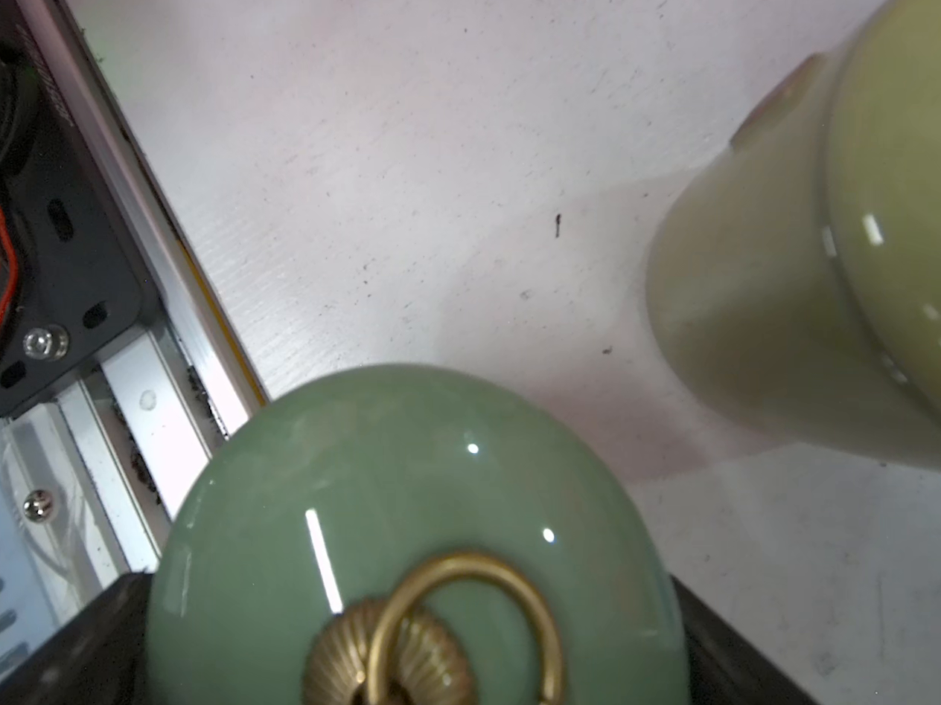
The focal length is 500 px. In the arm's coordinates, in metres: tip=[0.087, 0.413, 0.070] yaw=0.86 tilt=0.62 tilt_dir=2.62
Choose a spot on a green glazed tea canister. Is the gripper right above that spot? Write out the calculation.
Green glazed tea canister: pixel (412, 594)
Spot straight below the gripper: (410, 604)
Offset right in the picture ≈ 0.005 m
Offset up in the picture ≈ 0.015 m
Picture right, in the arm's axes = (cos(yaw), sin(yaw)) = (cos(0.86), sin(0.86)) = (0.652, 0.758)
Picture up, in the arm's axes = (-sin(yaw), cos(yaw)) = (-0.758, 0.652)
Move = offset right × picture right + offset up × picture up = 0.005 × (0.652, 0.758) + 0.015 × (-0.758, 0.652) = (-0.008, 0.014) m
New position = tip + move = (0.087, 0.413) + (-0.008, 0.014) = (0.079, 0.427) m
Distance to move = √((-0.008)² + 0.014²) = 0.016 m
Lined up (within 0.02 m)? 0.016 < 0.02, so yes
